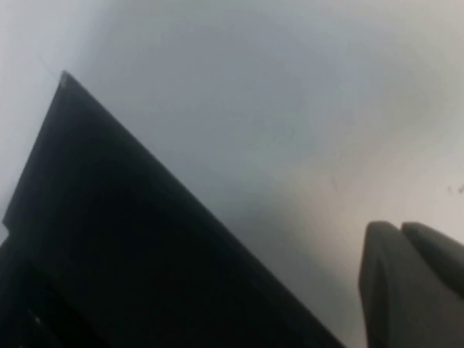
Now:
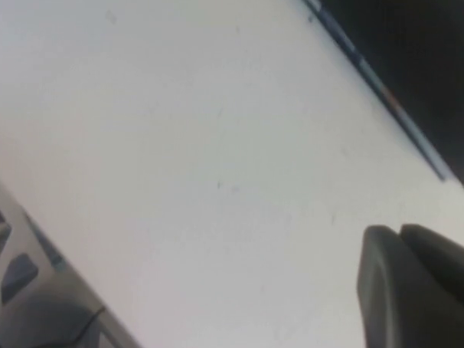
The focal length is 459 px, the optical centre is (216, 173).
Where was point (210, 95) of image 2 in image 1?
out of view
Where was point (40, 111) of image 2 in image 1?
out of view
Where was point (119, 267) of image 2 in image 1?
out of view
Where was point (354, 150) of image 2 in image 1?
out of view
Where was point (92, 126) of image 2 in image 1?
out of view
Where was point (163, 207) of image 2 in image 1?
out of view
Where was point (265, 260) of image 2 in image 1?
out of view
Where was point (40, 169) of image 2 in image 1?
out of view
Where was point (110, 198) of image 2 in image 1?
out of view
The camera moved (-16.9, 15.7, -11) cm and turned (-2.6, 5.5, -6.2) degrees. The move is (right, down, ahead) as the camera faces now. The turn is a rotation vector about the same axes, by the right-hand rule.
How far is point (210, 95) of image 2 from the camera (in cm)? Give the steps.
In image 1: out of view, so can't triangulate
Depth ≈ 31.4 cm
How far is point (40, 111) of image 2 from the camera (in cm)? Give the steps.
In image 1: out of view, so can't triangulate
Depth ≈ 33.6 cm
